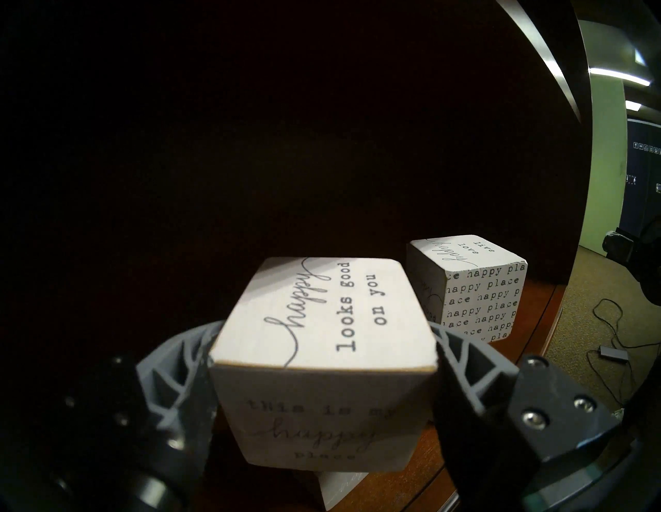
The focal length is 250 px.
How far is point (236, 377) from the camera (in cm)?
8.0
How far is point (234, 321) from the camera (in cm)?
9.6
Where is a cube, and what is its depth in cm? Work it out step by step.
Pixel: (322, 352)
Endpoints: (213, 363), (436, 366)
Size in the image = sqrt((436 - 213)**2 + (366 - 363)**2) = 223 px
True size ~ 7.4 cm
Distance from the camera = focal length * true size / size in the image = 250 * 7.4 / 223 = 8.3 cm
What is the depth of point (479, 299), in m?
0.19
